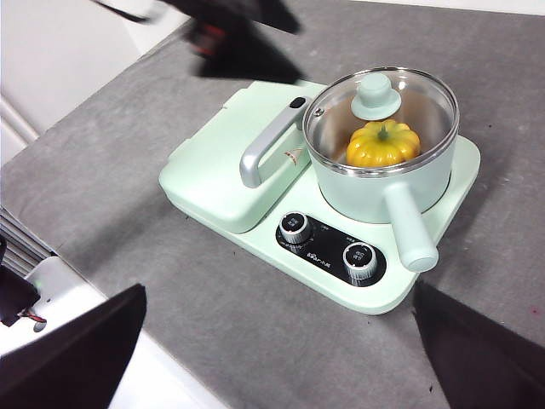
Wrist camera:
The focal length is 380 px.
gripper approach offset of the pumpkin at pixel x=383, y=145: 313mm.
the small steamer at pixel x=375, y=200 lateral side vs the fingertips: Right.
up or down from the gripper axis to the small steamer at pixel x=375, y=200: Down.
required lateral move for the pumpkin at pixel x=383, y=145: Right.
